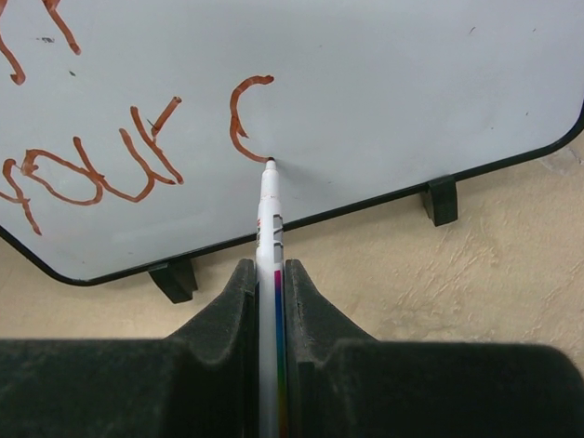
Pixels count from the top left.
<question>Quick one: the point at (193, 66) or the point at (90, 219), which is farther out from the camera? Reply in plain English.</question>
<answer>The point at (90, 219) is deeper.</answer>
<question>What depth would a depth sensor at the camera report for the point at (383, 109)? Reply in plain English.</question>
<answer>Approximately 176 mm.</answer>
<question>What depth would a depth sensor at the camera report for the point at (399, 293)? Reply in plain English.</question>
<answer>237 mm from the camera.</answer>
